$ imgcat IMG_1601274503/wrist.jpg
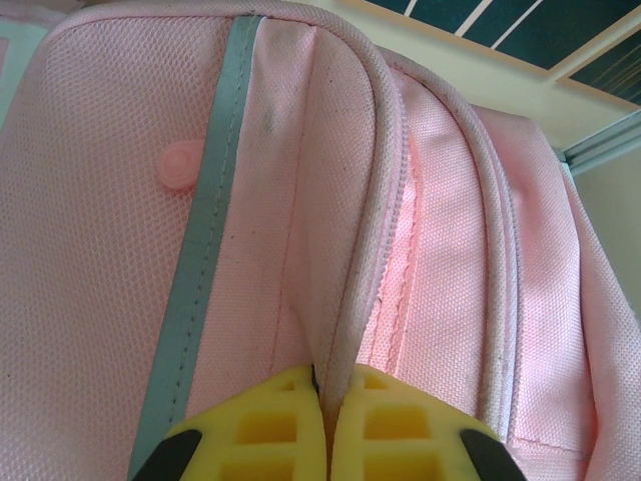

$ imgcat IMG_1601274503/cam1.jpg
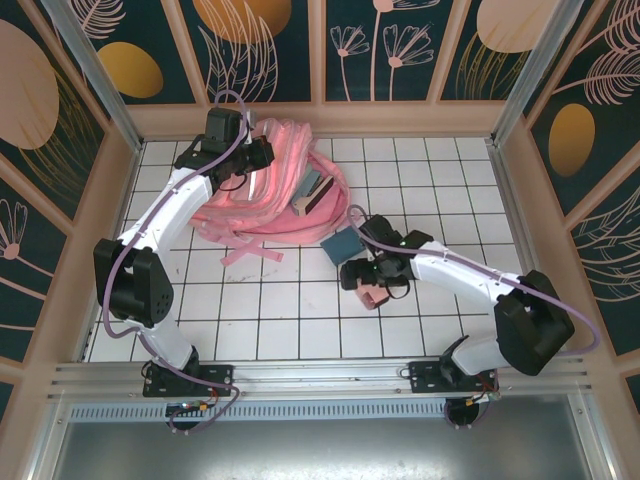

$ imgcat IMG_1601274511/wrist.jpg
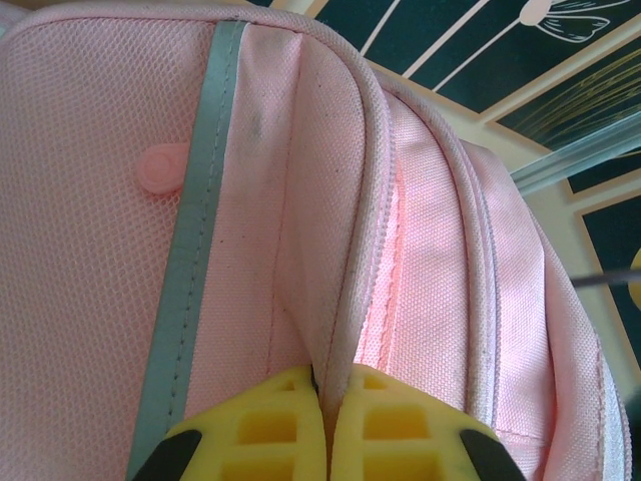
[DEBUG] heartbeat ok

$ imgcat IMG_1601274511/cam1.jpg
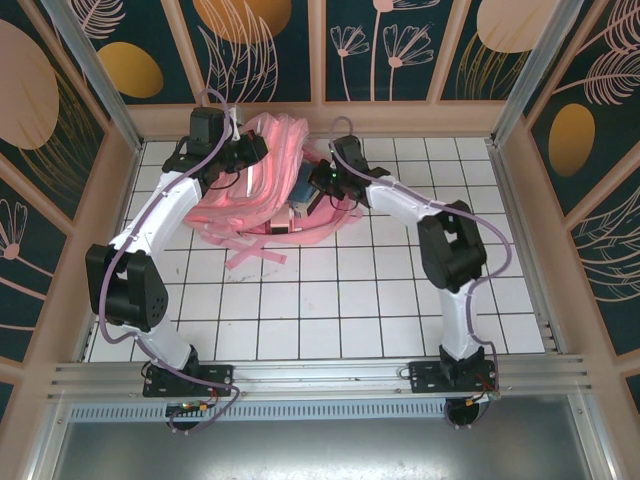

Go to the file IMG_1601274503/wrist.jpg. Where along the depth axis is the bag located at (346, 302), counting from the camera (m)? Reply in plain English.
Around 0.080 metres.

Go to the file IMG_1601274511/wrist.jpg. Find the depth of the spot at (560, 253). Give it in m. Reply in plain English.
The camera is 0.735 metres from the spot at (560, 253).

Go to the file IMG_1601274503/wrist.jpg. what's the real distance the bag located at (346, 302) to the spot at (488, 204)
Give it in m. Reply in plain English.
It's about 0.066 metres.

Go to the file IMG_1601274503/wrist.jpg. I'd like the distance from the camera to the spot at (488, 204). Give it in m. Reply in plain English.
The camera is 0.121 metres from the spot at (488, 204).

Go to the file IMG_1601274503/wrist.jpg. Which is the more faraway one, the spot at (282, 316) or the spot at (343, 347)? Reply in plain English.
My answer is the spot at (282, 316).

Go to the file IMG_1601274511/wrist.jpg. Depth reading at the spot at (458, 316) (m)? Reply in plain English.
0.114 metres or so.

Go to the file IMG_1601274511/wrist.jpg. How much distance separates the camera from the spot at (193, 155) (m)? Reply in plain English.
About 0.113 metres.

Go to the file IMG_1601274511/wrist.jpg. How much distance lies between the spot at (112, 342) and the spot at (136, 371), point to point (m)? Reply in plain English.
The distance is about 0.011 metres.

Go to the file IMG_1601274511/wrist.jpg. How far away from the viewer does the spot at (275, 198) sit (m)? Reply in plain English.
About 0.112 metres from the camera.

